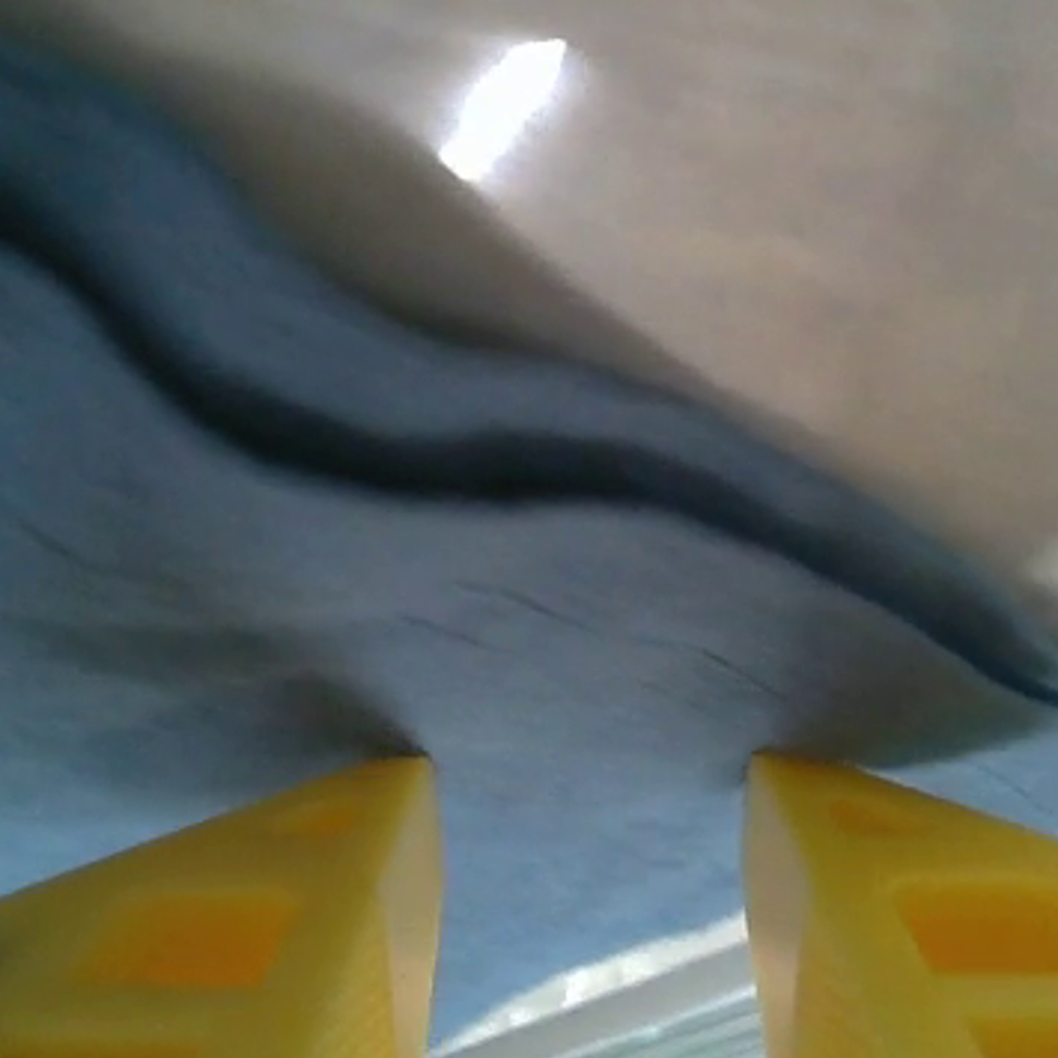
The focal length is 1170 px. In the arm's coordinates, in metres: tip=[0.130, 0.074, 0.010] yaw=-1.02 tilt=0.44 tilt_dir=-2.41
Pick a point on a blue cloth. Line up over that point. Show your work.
Blue cloth: pixel (64, 531)
Spot straight below the gripper: (586, 792)
Offset right in the image: about -0.026 m
Offset up in the image: about 0.044 m
Image right, in the arm's axes = (cos(yaw), sin(yaw)) = (cos(-1.02), sin(-1.02)) = (0.523, -0.852)
Image up, in the arm's axes = (-sin(yaw), cos(yaw)) = (0.852, 0.523)
Move = offset right * image right + offset up * image up = -0.026 * (0.523, -0.852) + 0.044 * (0.852, 0.523) = (0.024, 0.045) m
Goal = tip + move = (0.130, 0.074) + (0.024, 0.045) = (0.154, 0.119) m
Distance to move = sqrt(0.024^2 + 0.045^2) = 0.051 m
Already lined up (within 0.02 m)? 0.051 >= 0.02, so no
